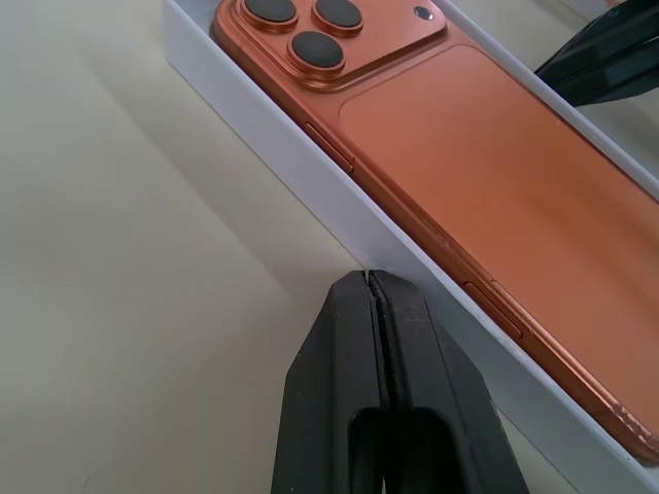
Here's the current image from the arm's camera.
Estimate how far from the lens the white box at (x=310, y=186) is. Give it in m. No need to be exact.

0.10m

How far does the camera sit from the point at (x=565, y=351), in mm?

84mm

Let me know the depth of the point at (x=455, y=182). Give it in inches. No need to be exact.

4in

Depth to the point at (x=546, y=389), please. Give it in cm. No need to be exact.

8cm

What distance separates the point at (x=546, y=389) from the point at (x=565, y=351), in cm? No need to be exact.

1cm

